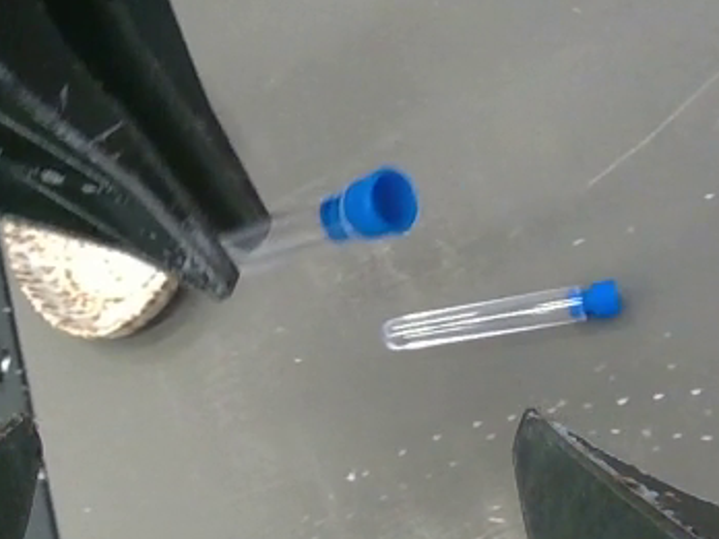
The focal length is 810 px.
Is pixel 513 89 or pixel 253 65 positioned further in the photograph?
pixel 253 65

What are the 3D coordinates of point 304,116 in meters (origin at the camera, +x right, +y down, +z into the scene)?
(-0.026, -0.071, 0.386)

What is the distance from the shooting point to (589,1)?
359 millimetres

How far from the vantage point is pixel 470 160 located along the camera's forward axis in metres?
0.347

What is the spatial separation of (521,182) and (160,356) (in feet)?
0.569

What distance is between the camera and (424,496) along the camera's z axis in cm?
29.6

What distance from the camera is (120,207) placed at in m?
0.192

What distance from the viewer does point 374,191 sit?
0.161 metres

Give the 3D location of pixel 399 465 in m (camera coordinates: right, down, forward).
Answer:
(0.015, 0.074, 0.304)

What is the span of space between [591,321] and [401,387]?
7.5 centimetres

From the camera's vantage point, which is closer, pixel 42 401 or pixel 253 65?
pixel 42 401

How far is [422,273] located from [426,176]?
4.5 centimetres

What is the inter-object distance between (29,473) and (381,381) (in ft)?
0.634

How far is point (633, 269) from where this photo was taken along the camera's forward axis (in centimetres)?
30.6

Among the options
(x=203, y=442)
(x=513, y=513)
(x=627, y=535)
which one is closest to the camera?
(x=627, y=535)

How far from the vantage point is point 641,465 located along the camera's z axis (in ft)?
0.910

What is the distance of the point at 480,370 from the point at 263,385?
0.091m

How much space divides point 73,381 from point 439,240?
18.2 cm

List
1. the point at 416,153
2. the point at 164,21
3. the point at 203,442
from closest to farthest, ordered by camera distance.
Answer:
1. the point at 164,21
2. the point at 203,442
3. the point at 416,153

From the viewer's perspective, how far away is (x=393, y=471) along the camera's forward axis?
0.997ft

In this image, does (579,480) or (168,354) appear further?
(168,354)

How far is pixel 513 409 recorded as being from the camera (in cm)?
29.9

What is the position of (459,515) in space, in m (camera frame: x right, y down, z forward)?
(0.036, 0.089, 0.290)
